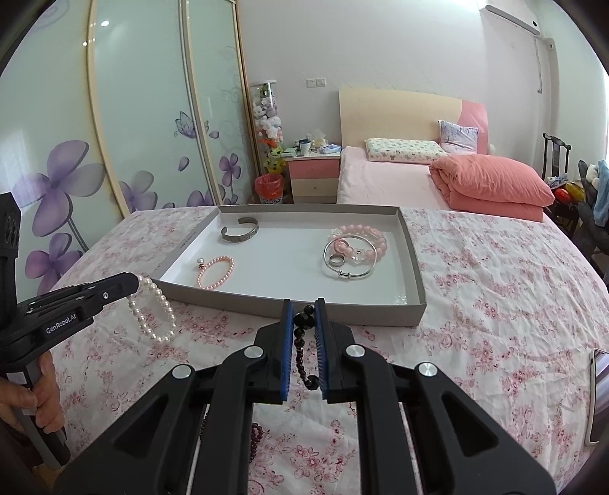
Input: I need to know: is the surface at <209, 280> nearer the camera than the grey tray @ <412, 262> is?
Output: No.
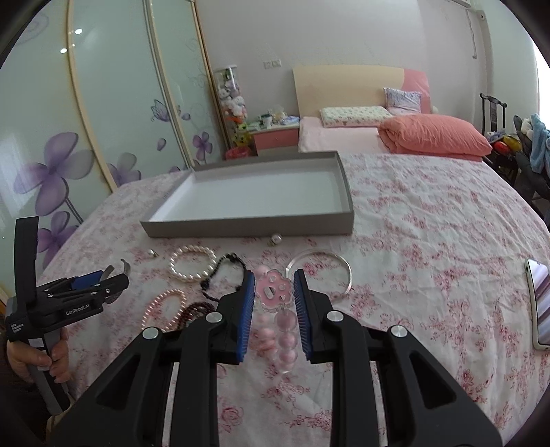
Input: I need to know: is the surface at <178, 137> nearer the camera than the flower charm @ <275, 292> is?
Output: No.
